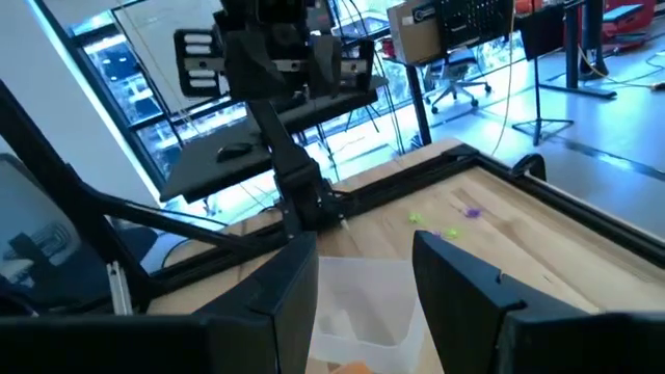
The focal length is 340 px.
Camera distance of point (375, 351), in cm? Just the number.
35.8
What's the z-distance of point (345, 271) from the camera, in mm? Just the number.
498
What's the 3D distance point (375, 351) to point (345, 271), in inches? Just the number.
6.0
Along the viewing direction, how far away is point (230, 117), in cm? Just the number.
314.1
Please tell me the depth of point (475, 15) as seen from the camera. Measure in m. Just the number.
2.149
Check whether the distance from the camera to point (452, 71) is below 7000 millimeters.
yes
